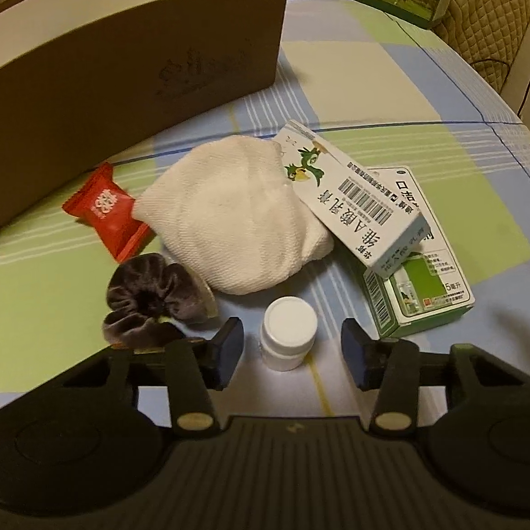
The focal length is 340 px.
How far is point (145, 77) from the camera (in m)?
0.209
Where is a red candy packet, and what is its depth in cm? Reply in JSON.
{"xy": [106, 210], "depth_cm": 19.6}
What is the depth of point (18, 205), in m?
0.198
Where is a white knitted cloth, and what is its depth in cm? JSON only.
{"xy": [230, 218], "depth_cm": 16.8}
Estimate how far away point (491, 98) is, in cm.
38.7
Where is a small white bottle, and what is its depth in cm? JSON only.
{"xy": [288, 337], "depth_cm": 13.9}
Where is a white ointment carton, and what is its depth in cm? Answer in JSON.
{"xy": [348, 194], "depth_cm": 18.5}
